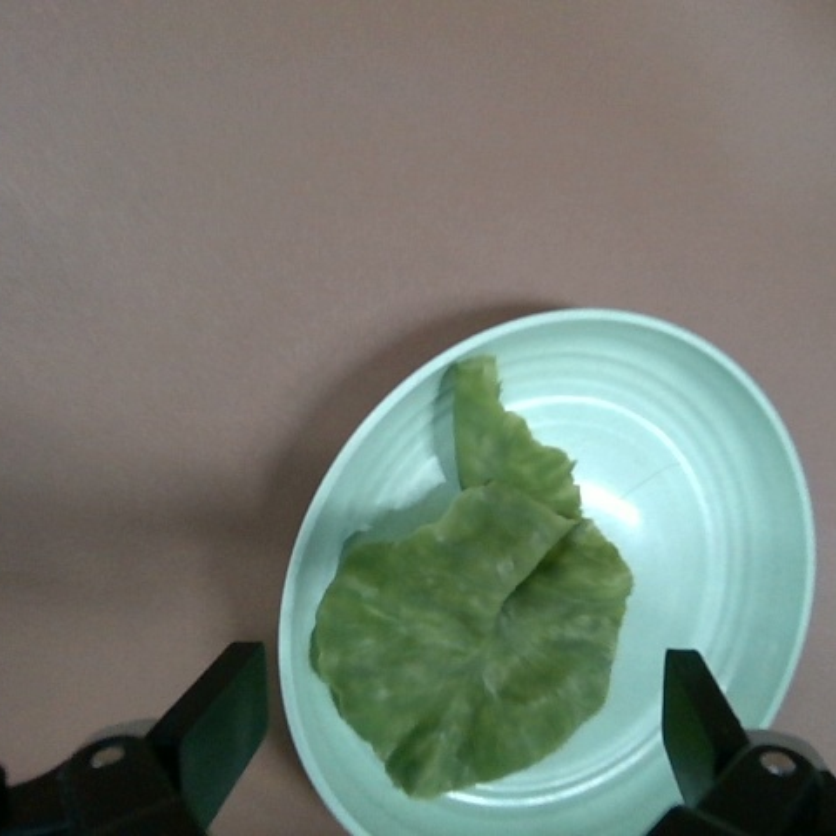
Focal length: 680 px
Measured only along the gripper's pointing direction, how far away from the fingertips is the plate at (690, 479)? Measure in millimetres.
approx. 96 mm
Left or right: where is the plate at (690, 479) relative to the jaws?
right
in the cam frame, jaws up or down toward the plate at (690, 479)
up
